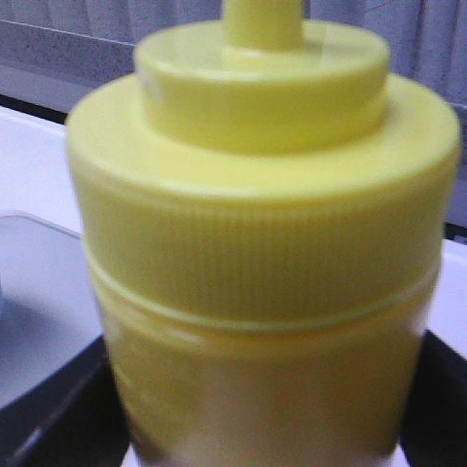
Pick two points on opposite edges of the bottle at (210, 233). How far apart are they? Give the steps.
Physical span ≈ 5.4 cm
Endpoints: (85, 233), (441, 233)
Apparent span = 441 − 85 = 356 px
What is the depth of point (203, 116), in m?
0.062
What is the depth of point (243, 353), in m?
0.064
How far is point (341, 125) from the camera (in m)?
0.063
